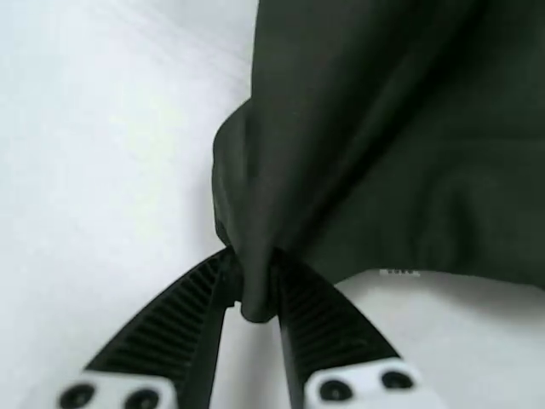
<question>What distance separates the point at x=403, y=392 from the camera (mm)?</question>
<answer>I'd say 72 mm.</answer>
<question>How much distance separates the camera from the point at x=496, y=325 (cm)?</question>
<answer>I'd estimate 13.1 cm.</answer>
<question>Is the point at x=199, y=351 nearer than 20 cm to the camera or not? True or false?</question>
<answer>true</answer>
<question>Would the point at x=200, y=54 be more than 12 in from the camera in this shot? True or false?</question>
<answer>false</answer>
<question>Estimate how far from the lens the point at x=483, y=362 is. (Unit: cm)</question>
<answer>I'd estimate 13.1 cm.</answer>
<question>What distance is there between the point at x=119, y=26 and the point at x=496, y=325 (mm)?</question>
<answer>My estimate is 192 mm.</answer>
